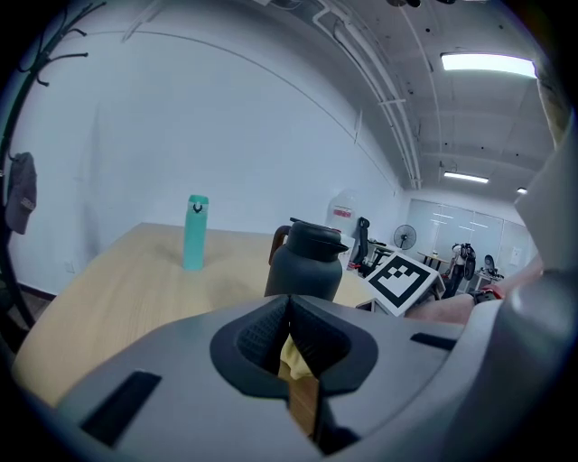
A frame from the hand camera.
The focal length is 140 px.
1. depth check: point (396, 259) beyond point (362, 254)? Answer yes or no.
No.
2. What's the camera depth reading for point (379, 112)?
2.03 m.
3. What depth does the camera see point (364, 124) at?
1.78 m.
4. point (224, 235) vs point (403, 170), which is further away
Point (403, 170).
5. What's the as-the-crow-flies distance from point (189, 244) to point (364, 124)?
2.74 m.
